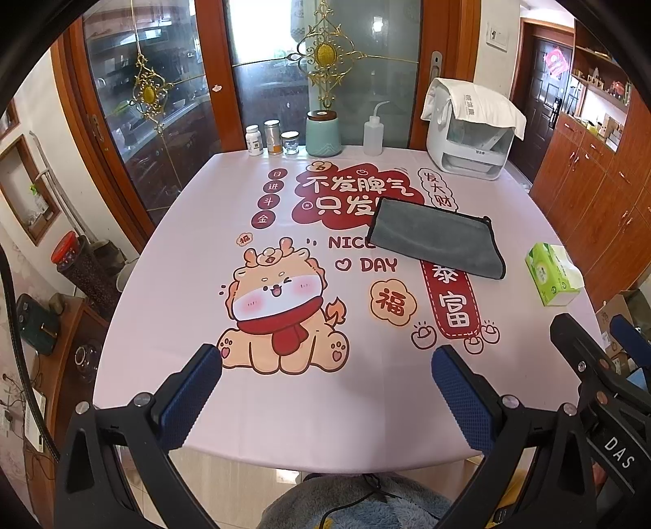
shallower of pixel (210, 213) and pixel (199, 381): pixel (199, 381)
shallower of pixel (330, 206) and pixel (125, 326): pixel (125, 326)
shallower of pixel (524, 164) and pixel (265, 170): pixel (265, 170)
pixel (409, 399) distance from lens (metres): 0.311
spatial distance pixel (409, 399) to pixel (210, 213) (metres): 0.584
